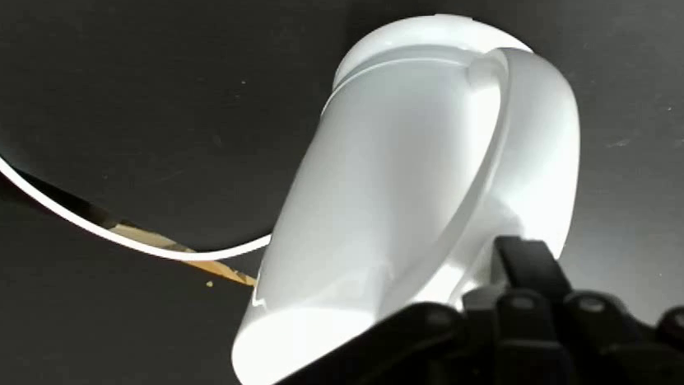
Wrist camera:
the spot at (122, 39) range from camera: 0.381 metres
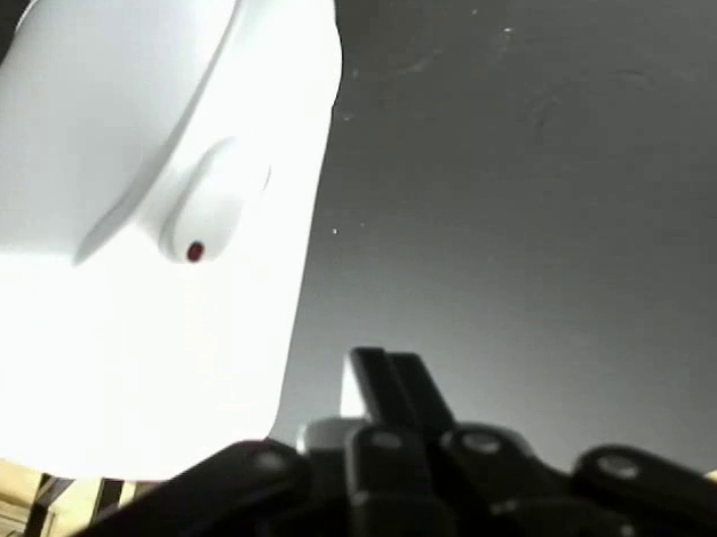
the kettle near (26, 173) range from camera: 0.237 metres
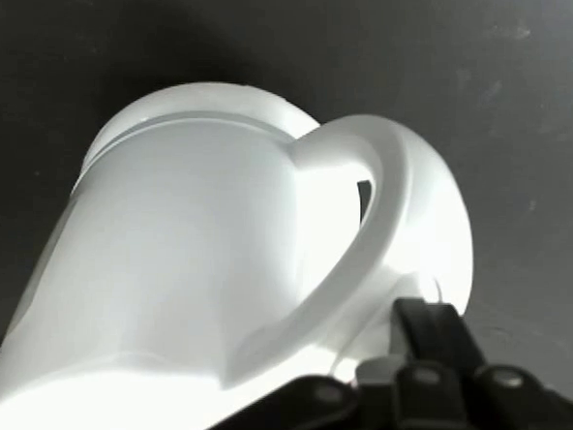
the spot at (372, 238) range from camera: 0.186 metres
